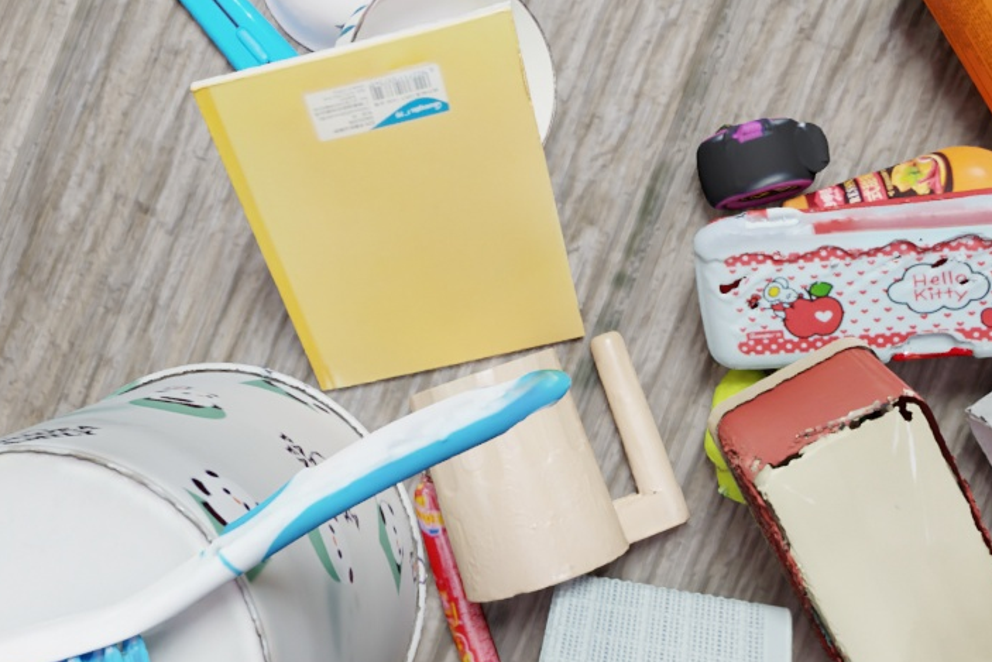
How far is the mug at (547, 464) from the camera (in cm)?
64.6
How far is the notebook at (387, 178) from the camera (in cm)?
62.0
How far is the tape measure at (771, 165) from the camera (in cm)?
64.9
